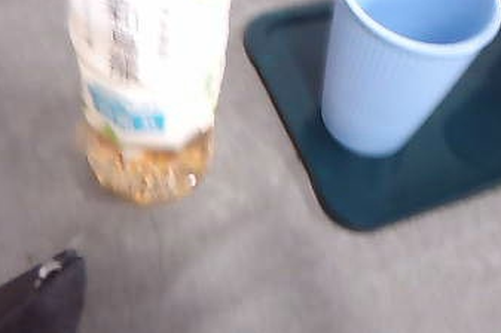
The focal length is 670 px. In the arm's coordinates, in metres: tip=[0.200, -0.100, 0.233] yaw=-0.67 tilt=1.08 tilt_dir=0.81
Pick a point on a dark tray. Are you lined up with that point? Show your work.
Dark tray: pixel (489, 156)
Spot straight below the gripper: below the picture
Gap right in the picture: about 0.129 m
Gap up in the picture: about 0.189 m
Picture right, in the arm's axes = (cos(yaw), sin(yaw)) = (cos(-0.67), sin(-0.67)) = (0.784, -0.621)
Picture up, in the arm's axes = (-sin(yaw), cos(yaw)) = (0.621, 0.784)
Move = gap right * picture right + gap up * picture up = 0.129 * (0.784, -0.621) + 0.189 * (0.621, 0.784) = (0.219, 0.068) m
New position = tip + move = (0.200, -0.100) + (0.219, 0.068) = (0.419, -0.032) m
Distance to move = sqrt(0.219^2 + 0.068^2) = 0.229 m
Lined up (within 0.02 m)? 0.229 >= 0.02, so no
